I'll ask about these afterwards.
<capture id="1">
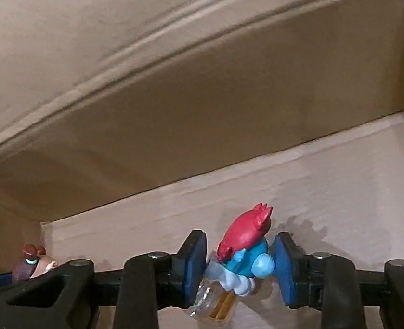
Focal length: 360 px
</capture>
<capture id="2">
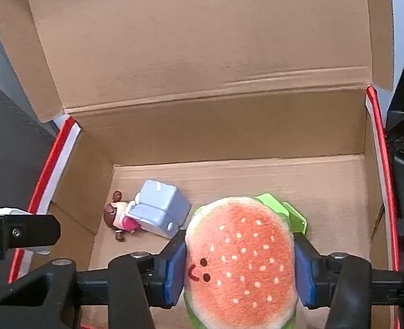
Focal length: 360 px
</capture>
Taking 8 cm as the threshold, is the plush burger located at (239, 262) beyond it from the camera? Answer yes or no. yes
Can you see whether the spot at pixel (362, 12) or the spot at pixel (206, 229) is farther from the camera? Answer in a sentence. The farther one is the spot at pixel (362, 12).
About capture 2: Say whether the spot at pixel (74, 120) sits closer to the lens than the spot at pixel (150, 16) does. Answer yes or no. no
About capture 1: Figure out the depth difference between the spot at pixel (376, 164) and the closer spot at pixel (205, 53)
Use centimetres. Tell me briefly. About 5.5 cm.
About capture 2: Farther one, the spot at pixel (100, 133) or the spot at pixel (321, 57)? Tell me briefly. The spot at pixel (100, 133), I'd say.
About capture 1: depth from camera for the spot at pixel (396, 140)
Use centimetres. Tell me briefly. Depth: 19.0 cm.
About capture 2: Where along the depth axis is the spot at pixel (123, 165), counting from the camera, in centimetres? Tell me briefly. About 41.8 cm.
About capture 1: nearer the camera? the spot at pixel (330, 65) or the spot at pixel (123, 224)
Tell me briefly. The spot at pixel (330, 65), by the look of it.
